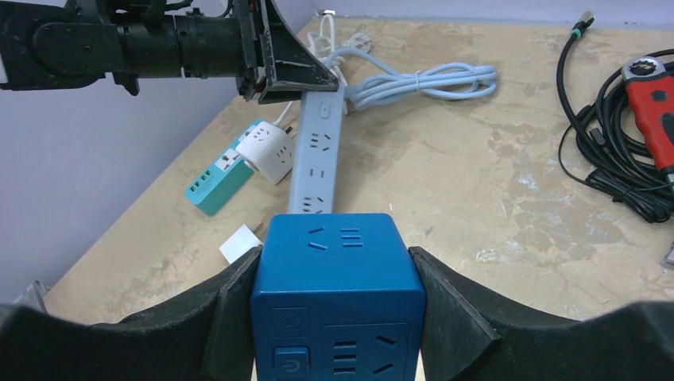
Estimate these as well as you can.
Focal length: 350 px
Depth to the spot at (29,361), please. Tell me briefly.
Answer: The distance between the lens and the spot at (29,361) is 1.5in.
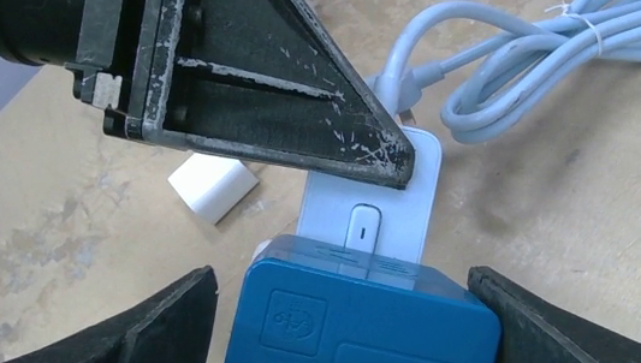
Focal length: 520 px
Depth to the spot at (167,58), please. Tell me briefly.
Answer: The distance between the lens and the spot at (167,58) is 5.7in.
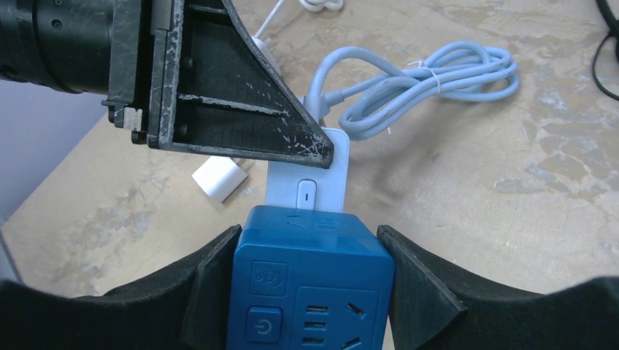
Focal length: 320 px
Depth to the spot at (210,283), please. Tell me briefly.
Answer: The distance between the lens and the spot at (210,283) is 3.8in.
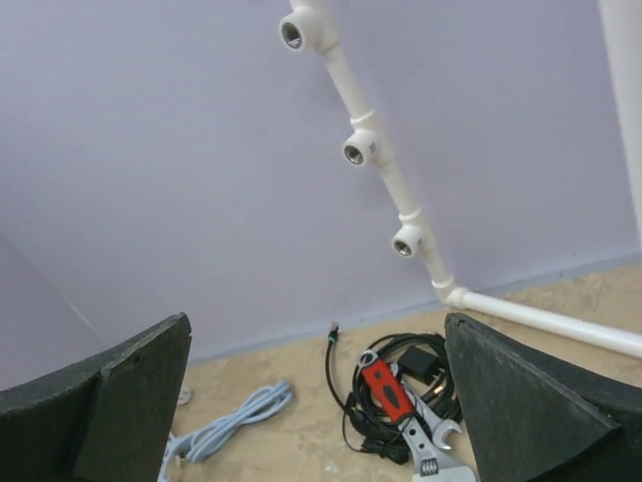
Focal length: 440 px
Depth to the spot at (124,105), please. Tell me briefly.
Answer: The distance between the lens and the spot at (124,105) is 24.6in.
